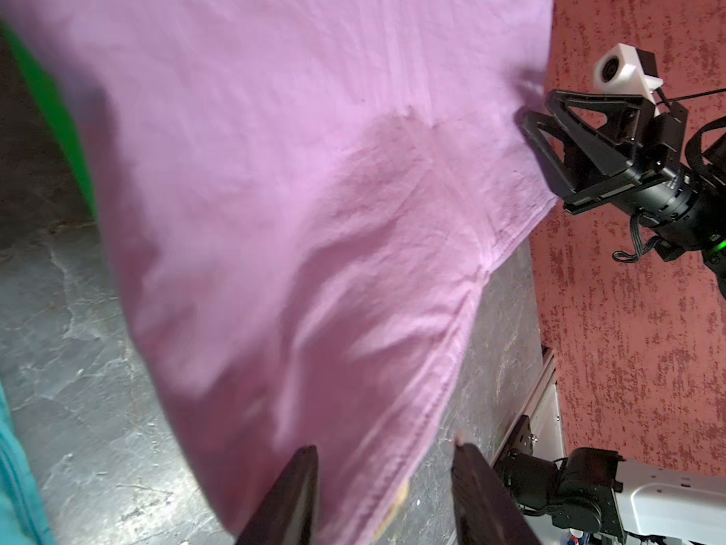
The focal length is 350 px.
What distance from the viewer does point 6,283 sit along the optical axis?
0.152 meters

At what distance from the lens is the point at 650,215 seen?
30.0 cm

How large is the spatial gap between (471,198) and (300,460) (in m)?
0.178

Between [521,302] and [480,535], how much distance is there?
586 millimetres

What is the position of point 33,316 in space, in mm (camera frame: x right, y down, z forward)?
(-138, 17, 158)

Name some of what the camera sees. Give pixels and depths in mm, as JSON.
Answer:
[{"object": "lilac hem", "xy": [420, 429], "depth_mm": 110}]

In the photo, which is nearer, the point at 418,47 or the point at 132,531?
the point at 132,531

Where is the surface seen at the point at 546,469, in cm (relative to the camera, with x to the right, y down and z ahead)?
(25.0, 24.8, 45.9)

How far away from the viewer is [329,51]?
14.1 cm

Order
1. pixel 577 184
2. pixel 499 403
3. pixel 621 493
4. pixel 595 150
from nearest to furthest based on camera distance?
pixel 595 150, pixel 577 184, pixel 621 493, pixel 499 403

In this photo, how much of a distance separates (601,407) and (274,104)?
849mm

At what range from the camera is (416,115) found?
0.205 meters

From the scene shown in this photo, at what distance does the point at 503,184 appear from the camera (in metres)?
0.271

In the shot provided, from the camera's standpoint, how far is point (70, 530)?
165 millimetres

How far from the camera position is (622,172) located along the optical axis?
10.55 inches

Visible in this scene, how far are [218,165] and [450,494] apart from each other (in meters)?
0.431

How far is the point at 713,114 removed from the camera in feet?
1.590

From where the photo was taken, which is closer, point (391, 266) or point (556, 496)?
point (391, 266)
